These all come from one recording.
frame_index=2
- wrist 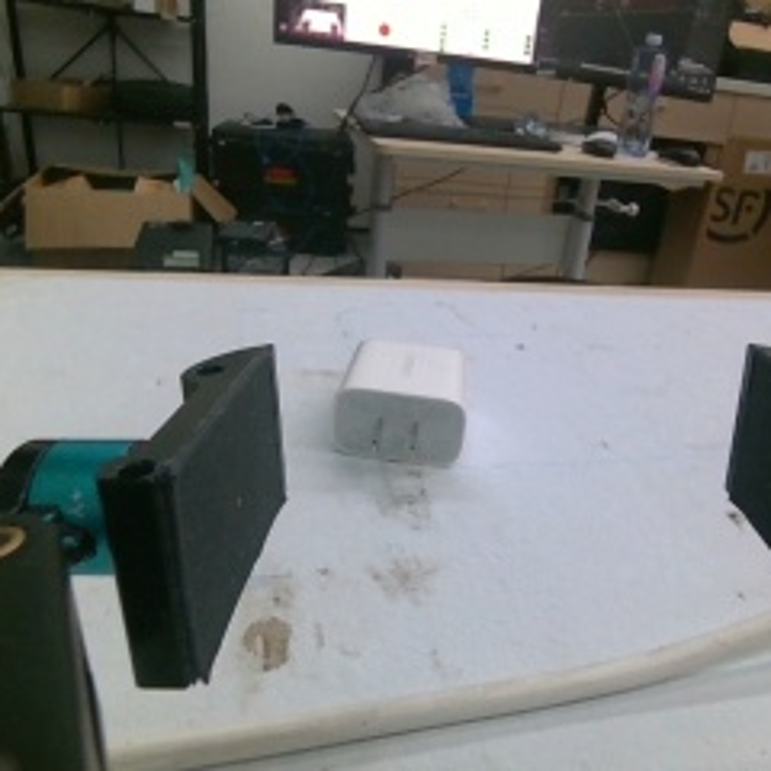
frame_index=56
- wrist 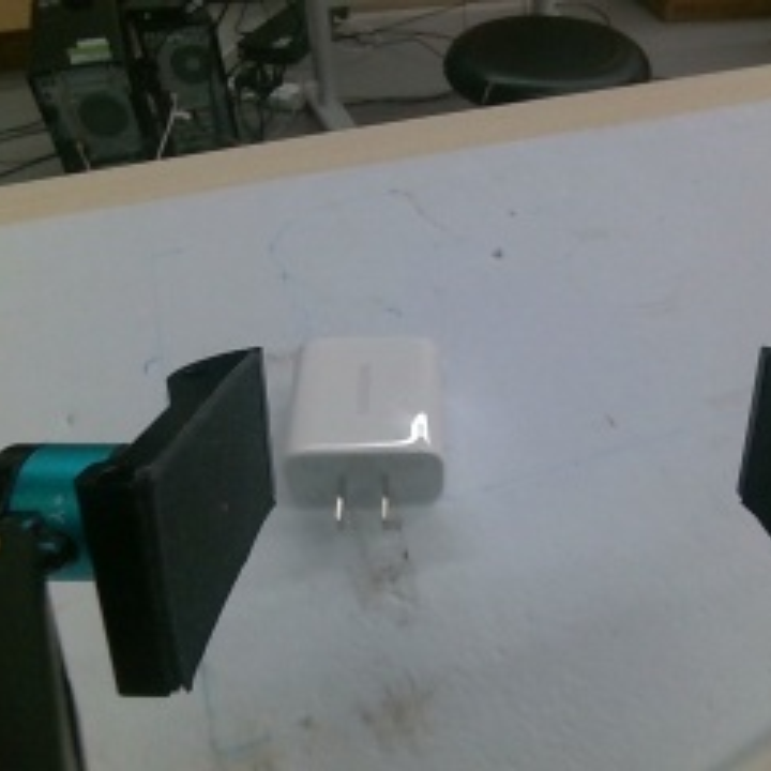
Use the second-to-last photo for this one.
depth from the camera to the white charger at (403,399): 245 mm
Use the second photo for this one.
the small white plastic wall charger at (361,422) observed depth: 204 mm
